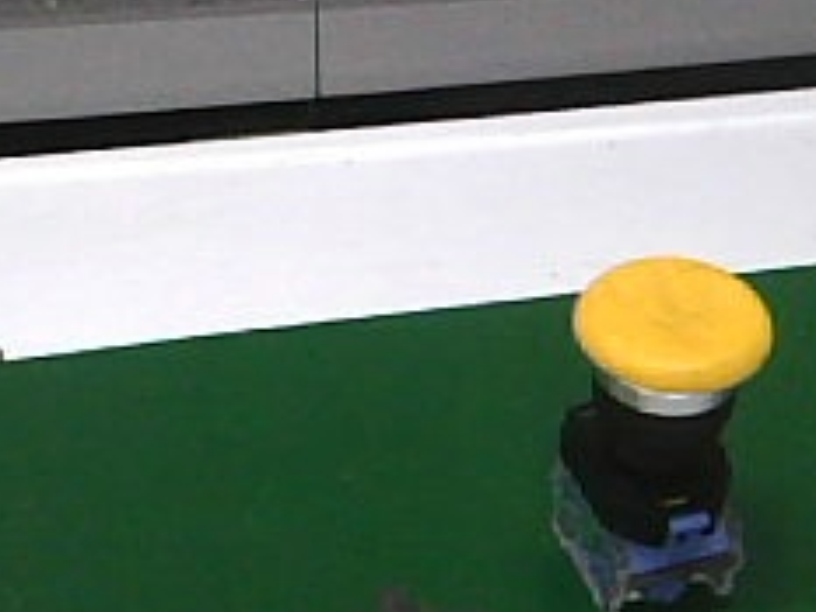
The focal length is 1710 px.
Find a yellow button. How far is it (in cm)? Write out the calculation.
Pixel: (663, 323)
Edge pixels: (576, 323), (768, 323)
Size in the image = 768 - 576 = 192 px
Real size ≈ 3.6 cm
Depth = focal length * real size / size in the image = 1710 * 3.6 / 192 = 32.1 cm
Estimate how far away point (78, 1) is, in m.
0.578
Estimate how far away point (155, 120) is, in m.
0.620
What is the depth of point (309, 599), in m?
0.374
